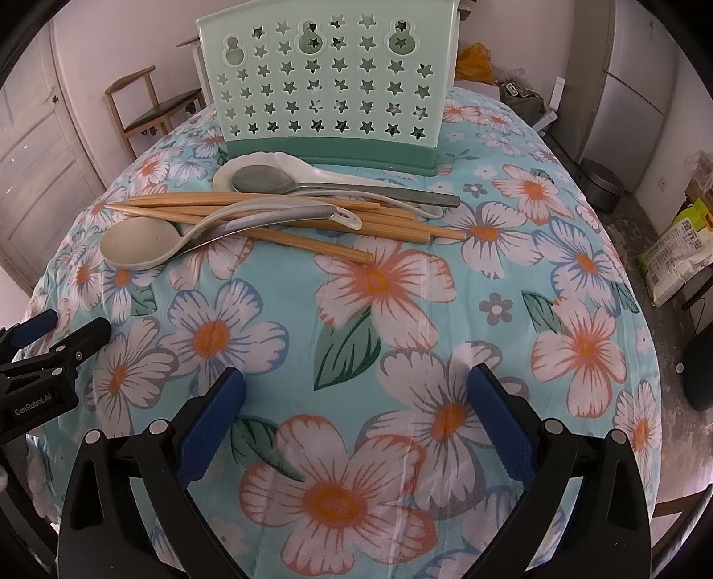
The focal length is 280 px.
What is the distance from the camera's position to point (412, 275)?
0.13 meters

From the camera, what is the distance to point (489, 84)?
119.9cm

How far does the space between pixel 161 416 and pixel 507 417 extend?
0.14m

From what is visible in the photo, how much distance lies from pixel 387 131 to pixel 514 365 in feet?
0.56

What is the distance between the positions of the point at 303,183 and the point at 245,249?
73 mm

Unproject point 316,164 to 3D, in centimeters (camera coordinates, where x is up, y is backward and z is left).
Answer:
(10.3, -20.0, 2.9)

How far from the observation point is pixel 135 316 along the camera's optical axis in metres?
0.12

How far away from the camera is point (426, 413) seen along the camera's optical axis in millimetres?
96

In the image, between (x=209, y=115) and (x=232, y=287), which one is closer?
(x=232, y=287)

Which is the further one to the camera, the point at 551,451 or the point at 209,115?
the point at 209,115

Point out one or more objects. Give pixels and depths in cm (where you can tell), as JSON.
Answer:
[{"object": "white ceramic spoon", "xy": [267, 162], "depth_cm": 19.6}, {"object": "rice bag", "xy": [677, 249]}, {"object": "mint-green holder", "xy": [329, 84], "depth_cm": 14.7}, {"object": "dark pot", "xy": [601, 182]}, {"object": "beige ceramic spoon", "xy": [137, 247], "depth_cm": 14.2}, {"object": "floral tablecloth", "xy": [379, 311], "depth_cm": 12.2}]

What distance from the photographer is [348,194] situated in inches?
6.65

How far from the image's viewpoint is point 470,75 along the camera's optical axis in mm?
1173

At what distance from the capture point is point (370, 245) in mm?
144

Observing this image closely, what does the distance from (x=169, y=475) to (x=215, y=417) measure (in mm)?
33

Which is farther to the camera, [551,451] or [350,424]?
[350,424]

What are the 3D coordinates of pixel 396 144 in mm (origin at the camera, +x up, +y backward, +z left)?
(110, -179, -32)

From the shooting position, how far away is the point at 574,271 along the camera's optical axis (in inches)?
4.94
